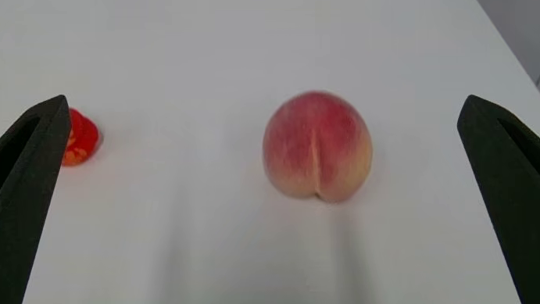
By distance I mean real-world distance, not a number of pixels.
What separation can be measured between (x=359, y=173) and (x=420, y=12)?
0.321m

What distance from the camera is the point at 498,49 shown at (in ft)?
1.711

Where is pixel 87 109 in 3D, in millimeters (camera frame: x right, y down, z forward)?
(-156, -36, 415)

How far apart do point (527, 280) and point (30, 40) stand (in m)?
0.510

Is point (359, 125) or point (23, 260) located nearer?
point (23, 260)

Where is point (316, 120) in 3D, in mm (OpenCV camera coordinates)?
(28, -20, 320)

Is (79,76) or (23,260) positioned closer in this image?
(23,260)

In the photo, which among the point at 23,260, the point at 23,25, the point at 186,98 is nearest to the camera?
the point at 23,260

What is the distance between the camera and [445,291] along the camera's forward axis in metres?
0.313

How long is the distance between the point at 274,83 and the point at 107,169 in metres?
0.172

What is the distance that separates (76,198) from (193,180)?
3.28 inches

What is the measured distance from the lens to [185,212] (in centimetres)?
34.2

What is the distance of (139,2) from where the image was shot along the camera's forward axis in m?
0.562

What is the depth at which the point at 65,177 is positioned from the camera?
0.357 meters

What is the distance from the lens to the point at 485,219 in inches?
14.08

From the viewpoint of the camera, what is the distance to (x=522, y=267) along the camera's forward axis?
0.351ft

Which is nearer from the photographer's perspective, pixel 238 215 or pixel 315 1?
pixel 238 215

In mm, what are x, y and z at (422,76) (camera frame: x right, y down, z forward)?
(138, -69, 477)

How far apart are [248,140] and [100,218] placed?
0.427ft

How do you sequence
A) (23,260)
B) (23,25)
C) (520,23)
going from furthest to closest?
(520,23)
(23,25)
(23,260)

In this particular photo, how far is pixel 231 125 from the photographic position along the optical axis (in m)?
0.411

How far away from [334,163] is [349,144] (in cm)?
1.5

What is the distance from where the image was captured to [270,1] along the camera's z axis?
574mm
